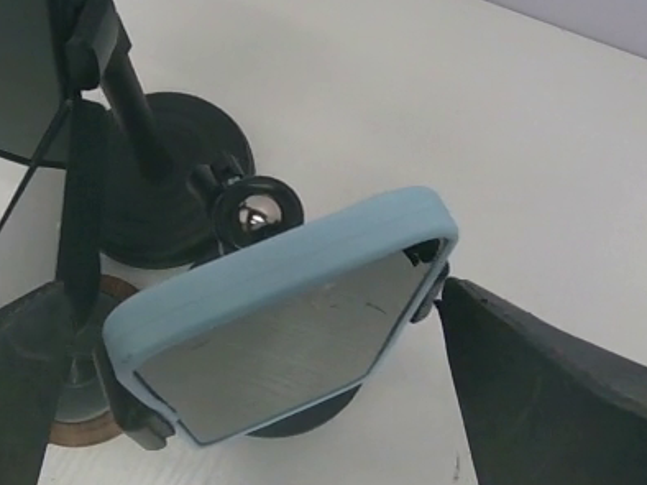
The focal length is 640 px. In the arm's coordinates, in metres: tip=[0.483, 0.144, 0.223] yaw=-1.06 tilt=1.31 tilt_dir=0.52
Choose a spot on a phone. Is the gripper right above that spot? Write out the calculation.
Phone: at (270, 329)
Spot straight below the gripper: (257, 298)
Offset right in the picture ≈ 0.003 m
Offset up in the picture ≈ -0.011 m
Picture right, in the arm's axes = (cos(yaw), sin(yaw)) = (cos(-1.06), sin(-1.06)) = (0.489, -0.872)
Picture up, in the arm's axes = (-sin(yaw), cos(yaw)) = (0.872, 0.489)
Move = offset right × picture right + offset up × picture up = 0.003 × (0.489, -0.872) + (-0.011) × (0.872, 0.489) = (-0.008, -0.008) m
New position = tip + move = (0.483, 0.144) + (-0.008, -0.008) = (0.475, 0.136) m
Length of the move = √((-0.008)² + (-0.008)²) = 0.011 m
Lined up (within 0.02 m)? 0.011 < 0.02, so yes
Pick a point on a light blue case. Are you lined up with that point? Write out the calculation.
Light blue case: at (258, 278)
Spot straight below the gripper: (257, 298)
Offset right in the picture ≈ 0.002 m
Offset up in the picture ≈ -0.007 m (measured in the arm's xy plane; from this camera angle, the point appears above the landing spot)
Picture right, in the arm's axes = (cos(yaw), sin(yaw)) = (cos(-1.06), sin(-1.06)) = (0.489, -0.872)
Picture up, in the arm's axes = (-sin(yaw), cos(yaw)) = (0.872, 0.489)
Move = offset right × picture right + offset up × picture up = 0.002 × (0.489, -0.872) + (-0.007) × (0.872, 0.489) = (-0.005, -0.005) m
New position = tip + move = (0.483, 0.144) + (-0.005, -0.005) = (0.478, 0.139) m
Length of the move = √((-0.005)² + (-0.005)²) = 0.007 m
Lined up (within 0.02 m)? 0.007 < 0.02, so yes
